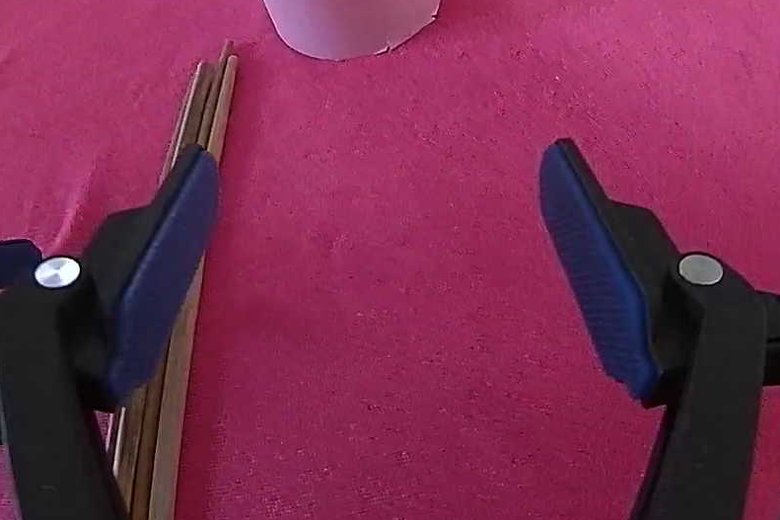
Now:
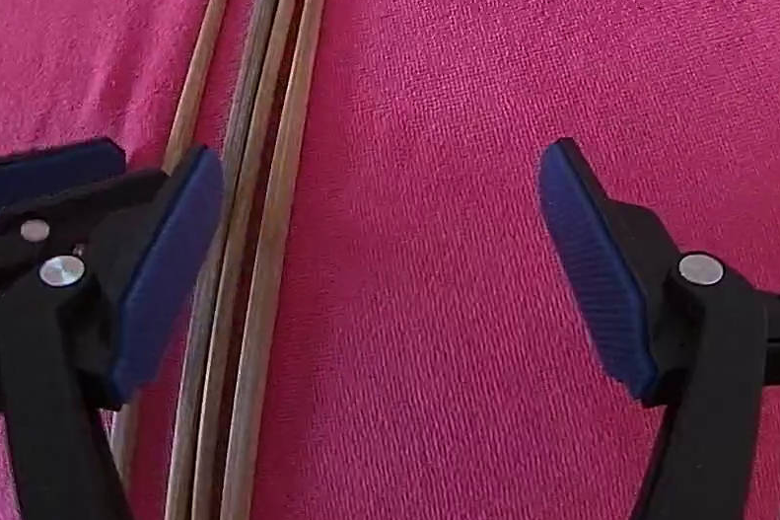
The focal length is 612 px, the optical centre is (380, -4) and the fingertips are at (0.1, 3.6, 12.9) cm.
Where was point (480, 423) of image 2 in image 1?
[412, 463]
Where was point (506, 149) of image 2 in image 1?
[407, 245]
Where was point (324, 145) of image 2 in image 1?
[258, 255]
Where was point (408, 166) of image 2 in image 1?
[326, 265]
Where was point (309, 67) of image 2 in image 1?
[241, 198]
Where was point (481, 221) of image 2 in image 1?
[390, 300]
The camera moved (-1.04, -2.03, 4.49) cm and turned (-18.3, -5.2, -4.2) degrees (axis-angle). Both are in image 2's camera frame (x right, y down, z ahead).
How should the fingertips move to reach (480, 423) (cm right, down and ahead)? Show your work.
In image 1: (412, 463)
Lens distortion: too large to triangulate
Depth by eye ≈ 11.3 cm
Right of the camera ≈ 2.3 cm
Down from the camera ≈ 9.8 cm
From the fingertips = (right, down, depth) - fingertips = (2.3, 9.8, 11.3) - (0.1, 3.6, 12.9) = (2.2, 6.2, -1.6) cm
Between the fingers? no
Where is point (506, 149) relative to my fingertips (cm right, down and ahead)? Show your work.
In image 1: (407, 245)
Lens distortion: too large to triangulate
Depth by eye ≈ 14.9 cm
Right of the camera ≈ 3.2 cm
Down from the camera ≈ 3.9 cm
From the fingertips = (right, down, depth) - fingertips = (3.2, 3.9, 14.9) - (0.1, 3.6, 12.9) = (3.1, 0.3, 2.0) cm
Between the fingers? no
